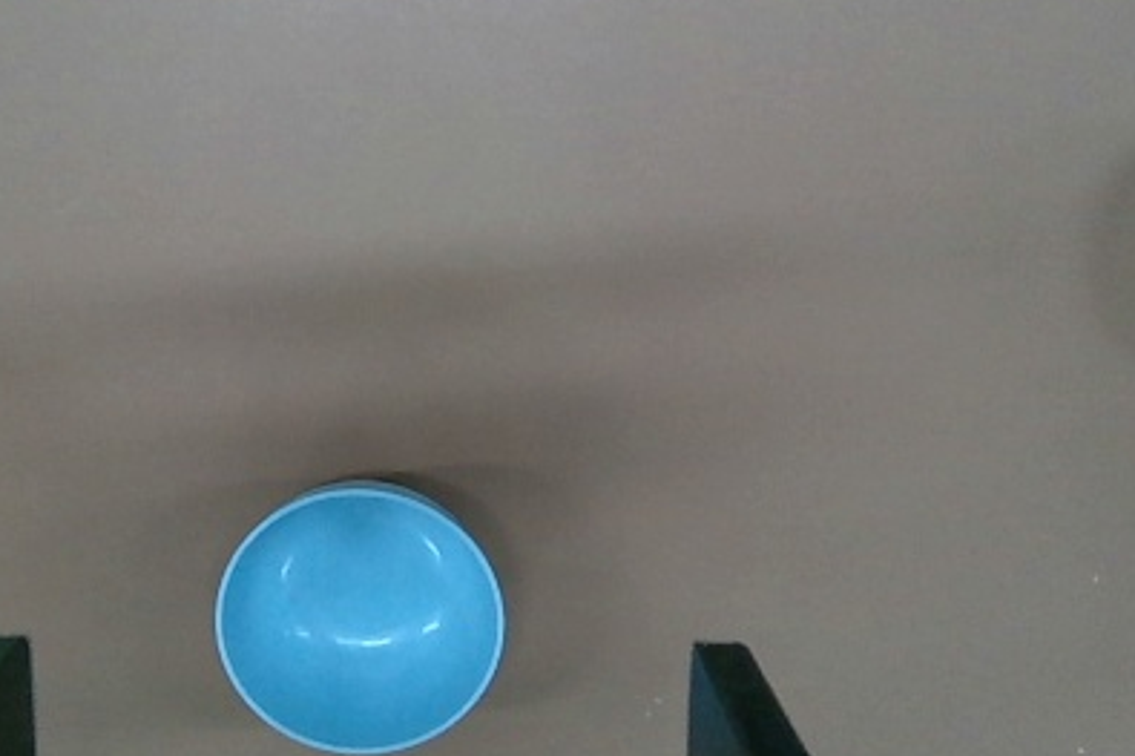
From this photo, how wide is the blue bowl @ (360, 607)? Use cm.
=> ~13.3cm
